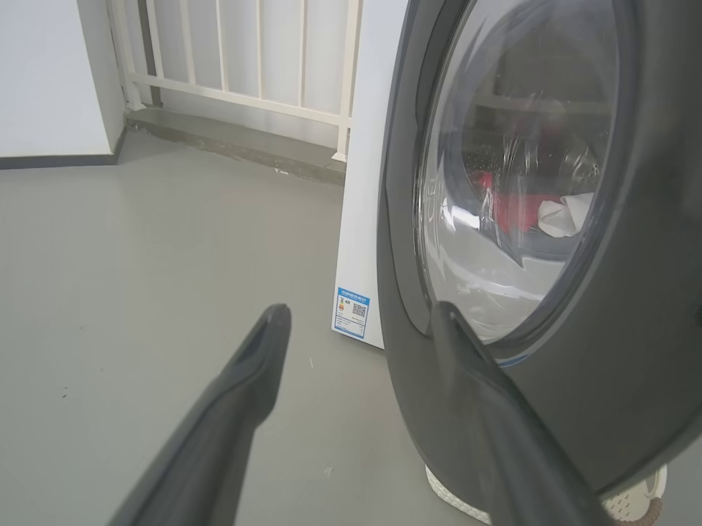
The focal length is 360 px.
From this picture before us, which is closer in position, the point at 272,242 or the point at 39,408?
the point at 39,408

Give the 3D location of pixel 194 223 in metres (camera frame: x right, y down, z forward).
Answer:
(-0.504, -0.122, 1.171)

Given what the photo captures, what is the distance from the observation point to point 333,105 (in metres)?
1.527

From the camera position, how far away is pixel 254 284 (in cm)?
93.1

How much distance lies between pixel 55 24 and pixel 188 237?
92.3cm

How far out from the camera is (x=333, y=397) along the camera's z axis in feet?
2.181

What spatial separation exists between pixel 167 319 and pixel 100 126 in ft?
3.561

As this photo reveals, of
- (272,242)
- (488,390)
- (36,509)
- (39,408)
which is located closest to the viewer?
(488,390)

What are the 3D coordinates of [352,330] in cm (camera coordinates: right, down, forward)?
(0.5, 14.7, 75.2)

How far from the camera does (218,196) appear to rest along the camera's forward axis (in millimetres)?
1367

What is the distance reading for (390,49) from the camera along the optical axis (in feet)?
1.606

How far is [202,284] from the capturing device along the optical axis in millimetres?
911

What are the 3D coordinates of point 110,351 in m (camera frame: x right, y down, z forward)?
(-0.478, 0.177, 0.706)

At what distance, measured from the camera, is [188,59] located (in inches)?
61.68

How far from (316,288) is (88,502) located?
1.982ft

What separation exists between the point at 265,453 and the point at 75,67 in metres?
1.529

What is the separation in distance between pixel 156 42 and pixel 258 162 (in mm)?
669

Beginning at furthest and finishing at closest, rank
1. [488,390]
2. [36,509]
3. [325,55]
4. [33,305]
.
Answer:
[325,55], [33,305], [36,509], [488,390]

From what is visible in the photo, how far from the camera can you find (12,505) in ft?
1.500

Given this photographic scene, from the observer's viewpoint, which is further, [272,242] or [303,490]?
[272,242]

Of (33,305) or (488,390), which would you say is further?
(33,305)

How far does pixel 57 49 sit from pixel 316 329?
139.9 centimetres

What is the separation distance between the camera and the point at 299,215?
129.7 cm
